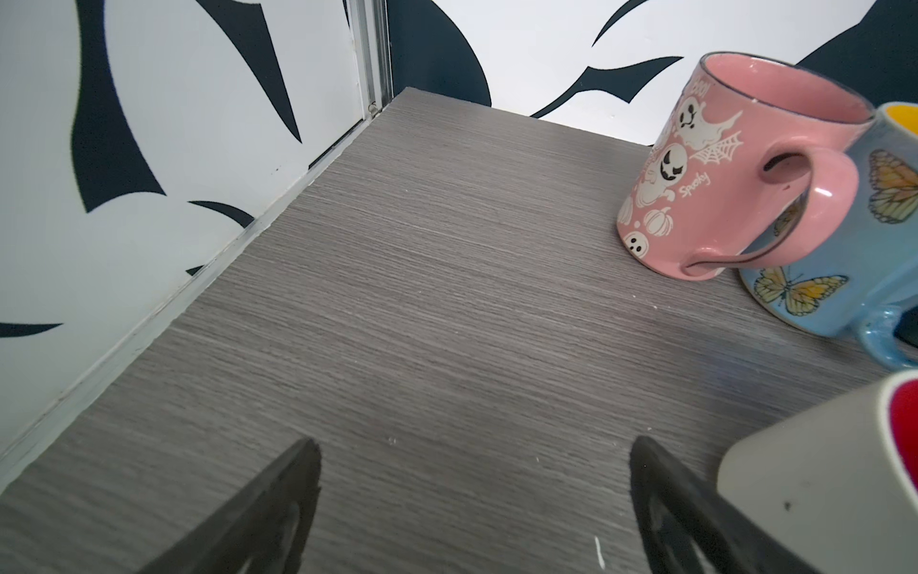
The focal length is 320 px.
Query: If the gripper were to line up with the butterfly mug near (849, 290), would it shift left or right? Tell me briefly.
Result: I'm going with right.
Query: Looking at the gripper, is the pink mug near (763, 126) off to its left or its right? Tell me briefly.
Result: Right!
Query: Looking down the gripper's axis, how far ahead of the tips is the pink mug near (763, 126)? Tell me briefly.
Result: 4.3 inches in the pointing direction.
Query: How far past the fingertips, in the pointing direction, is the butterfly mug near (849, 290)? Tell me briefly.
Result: Looks like 4.0 inches.
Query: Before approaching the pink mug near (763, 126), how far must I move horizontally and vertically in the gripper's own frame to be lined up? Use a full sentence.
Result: It's 5.8 inches right and 3.1 inches up in the gripper's frame.
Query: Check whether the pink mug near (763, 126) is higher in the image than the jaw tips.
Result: Yes.
